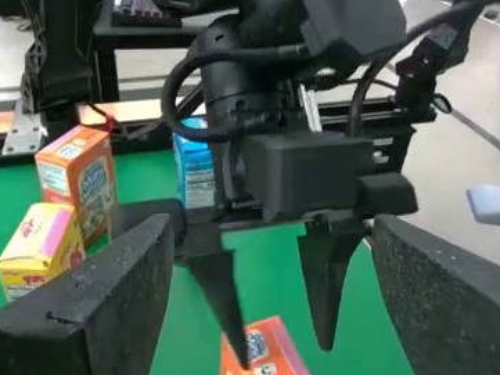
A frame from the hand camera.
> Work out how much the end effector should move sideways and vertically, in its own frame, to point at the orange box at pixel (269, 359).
right by 1.1 cm and down by 15.3 cm
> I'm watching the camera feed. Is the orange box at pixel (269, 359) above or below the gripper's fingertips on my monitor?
below
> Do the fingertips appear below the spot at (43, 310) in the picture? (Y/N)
N
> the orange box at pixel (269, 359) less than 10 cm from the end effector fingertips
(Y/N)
N
